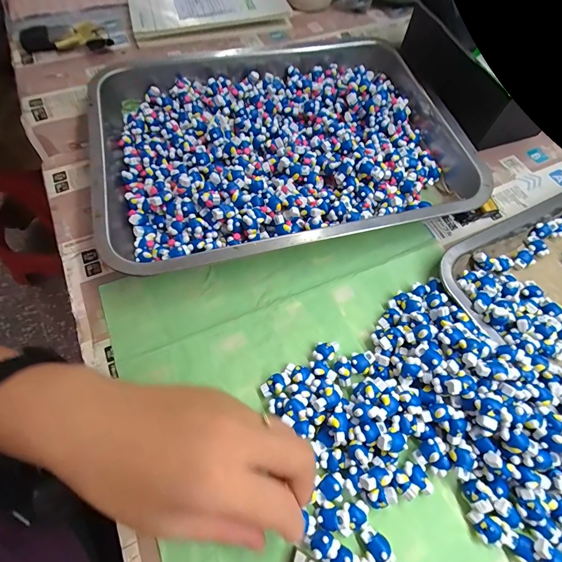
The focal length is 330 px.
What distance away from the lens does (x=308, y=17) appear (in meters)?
0.44

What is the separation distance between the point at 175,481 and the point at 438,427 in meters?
0.18

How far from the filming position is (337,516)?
0.675ft

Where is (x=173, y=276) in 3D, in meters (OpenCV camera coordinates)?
(-0.092, -0.004, 0.285)

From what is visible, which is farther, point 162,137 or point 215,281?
point 162,137

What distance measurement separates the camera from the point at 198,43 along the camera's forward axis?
411 mm

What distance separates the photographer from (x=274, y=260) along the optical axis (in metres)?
0.30

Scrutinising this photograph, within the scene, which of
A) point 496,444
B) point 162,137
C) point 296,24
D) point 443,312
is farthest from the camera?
point 296,24

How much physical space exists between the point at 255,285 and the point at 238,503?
0.547 ft

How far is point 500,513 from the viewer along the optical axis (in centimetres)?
21.2

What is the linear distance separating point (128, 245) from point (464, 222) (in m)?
0.32

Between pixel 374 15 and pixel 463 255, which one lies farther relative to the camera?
pixel 374 15

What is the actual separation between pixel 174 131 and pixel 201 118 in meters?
0.03

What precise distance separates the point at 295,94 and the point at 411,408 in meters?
0.33

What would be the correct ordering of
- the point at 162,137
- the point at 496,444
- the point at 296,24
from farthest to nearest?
the point at 296,24, the point at 162,137, the point at 496,444

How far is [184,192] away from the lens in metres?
0.29

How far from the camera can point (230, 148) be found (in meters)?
0.30

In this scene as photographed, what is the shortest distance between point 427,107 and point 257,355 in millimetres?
326

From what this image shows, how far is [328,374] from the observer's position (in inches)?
9.61

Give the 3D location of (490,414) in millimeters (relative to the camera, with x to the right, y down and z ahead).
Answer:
(134, 85, 213)

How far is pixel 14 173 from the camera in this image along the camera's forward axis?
2.359ft

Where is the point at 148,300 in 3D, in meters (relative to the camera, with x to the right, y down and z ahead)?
(-0.109, 0.016, 0.274)
